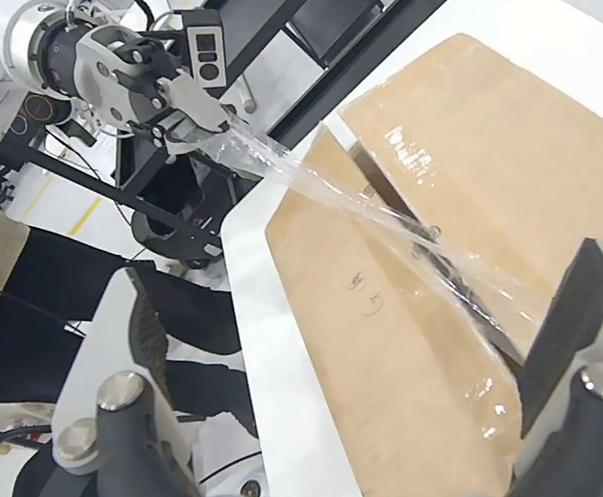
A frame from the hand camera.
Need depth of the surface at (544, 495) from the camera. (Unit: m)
Estimated at 0.059 metres.
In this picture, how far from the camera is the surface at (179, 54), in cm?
Maybe 41.2 centimetres.
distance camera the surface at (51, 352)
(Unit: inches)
The camera is 37.5 inches from the surface at (51, 352).
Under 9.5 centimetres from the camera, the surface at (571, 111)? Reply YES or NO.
NO
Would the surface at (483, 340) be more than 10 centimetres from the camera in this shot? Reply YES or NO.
YES
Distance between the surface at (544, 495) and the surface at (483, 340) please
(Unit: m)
0.157 metres
